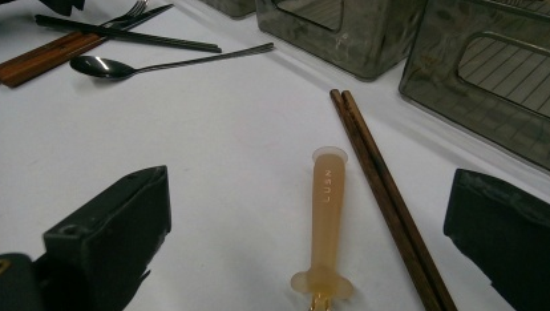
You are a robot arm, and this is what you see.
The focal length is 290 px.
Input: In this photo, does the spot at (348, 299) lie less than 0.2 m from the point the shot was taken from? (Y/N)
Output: Y.
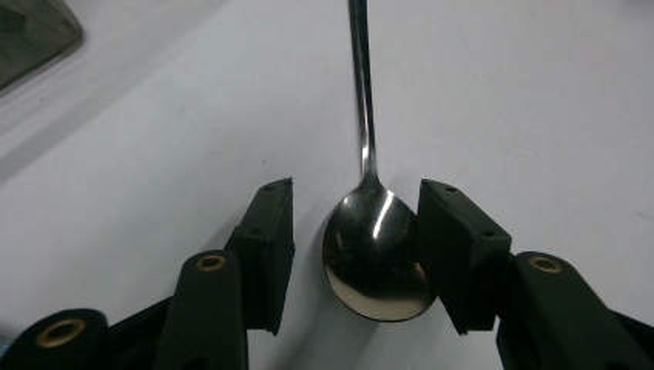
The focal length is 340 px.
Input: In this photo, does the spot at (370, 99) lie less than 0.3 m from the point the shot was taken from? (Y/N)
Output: Y.
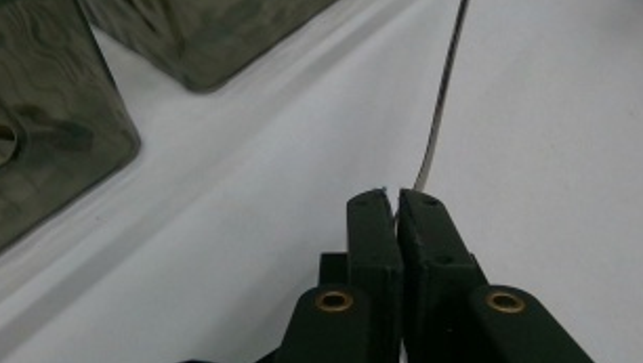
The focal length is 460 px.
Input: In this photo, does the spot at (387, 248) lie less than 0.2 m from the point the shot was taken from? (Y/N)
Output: Y.
